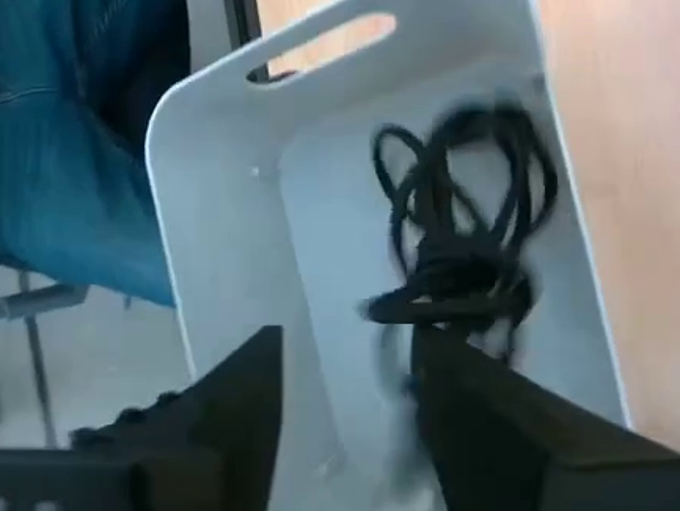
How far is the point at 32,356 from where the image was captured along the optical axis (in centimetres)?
156.5

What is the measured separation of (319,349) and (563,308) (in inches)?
4.30

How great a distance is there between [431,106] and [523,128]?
0.126 feet

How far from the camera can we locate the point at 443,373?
0.087m

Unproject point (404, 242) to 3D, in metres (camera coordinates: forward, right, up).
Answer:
(0.222, 0.027, 0.005)

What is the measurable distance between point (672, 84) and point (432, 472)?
0.175 meters

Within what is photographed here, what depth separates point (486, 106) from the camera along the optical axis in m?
0.203

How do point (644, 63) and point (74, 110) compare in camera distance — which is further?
point (74, 110)

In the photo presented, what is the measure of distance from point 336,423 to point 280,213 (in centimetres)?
10.6

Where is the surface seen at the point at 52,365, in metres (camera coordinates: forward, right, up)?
(1.549, -0.924, -0.353)

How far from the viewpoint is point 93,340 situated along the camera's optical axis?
143.9cm

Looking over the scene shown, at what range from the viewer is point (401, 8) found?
0.155 m

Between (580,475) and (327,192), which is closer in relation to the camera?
(580,475)

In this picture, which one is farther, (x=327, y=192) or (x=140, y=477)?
(x=327, y=192)

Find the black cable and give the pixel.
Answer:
(410, 312)

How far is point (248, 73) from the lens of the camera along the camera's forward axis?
0.585 ft

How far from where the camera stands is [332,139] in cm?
23.3

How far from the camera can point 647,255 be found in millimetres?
186
